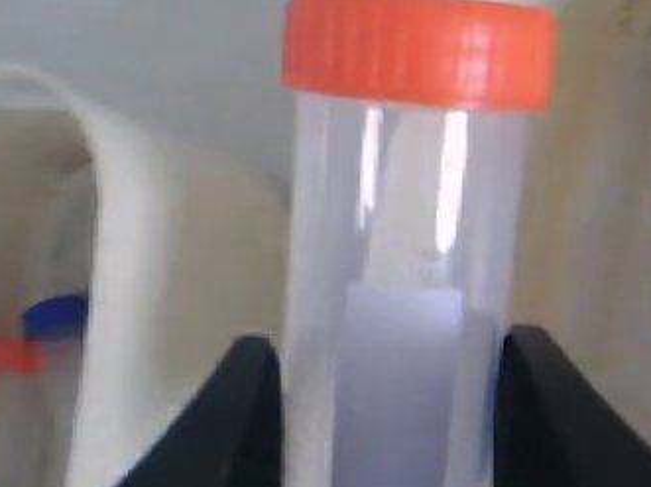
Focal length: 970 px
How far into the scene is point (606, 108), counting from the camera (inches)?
14.5 inches.
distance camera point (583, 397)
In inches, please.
4.0 inches.
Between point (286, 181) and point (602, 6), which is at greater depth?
Point (286, 181).
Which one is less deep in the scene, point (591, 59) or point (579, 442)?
Point (579, 442).
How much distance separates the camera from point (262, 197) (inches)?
16.0 inches.
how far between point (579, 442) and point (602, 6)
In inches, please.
11.7 inches.
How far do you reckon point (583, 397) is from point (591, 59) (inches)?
11.4 inches.
